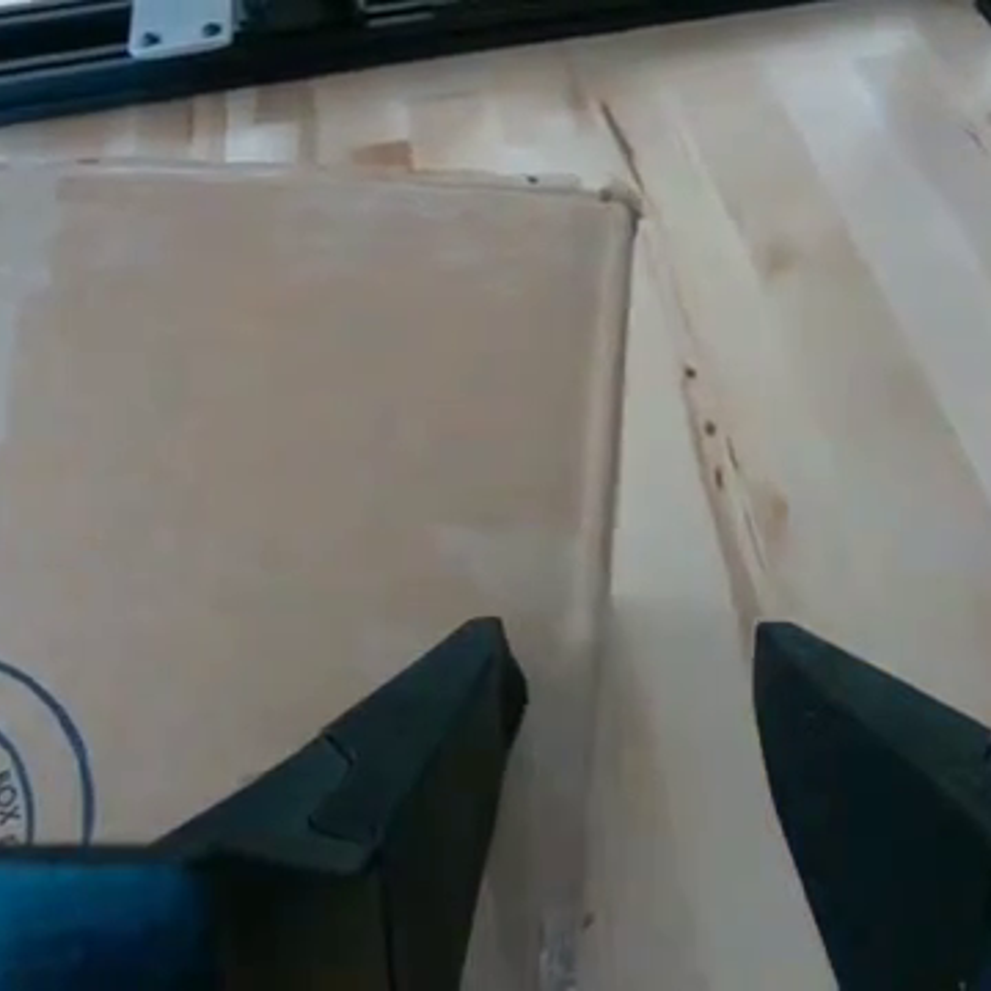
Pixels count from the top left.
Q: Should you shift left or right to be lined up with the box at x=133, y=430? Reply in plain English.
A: Compared with the jaws, the box at x=133, y=430 is off to the left.
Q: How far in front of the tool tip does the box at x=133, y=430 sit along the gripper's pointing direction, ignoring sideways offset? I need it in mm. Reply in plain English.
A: In the pointing direction, the distance still to close between the jaws and the box at x=133, y=430 is 38 millimeters.
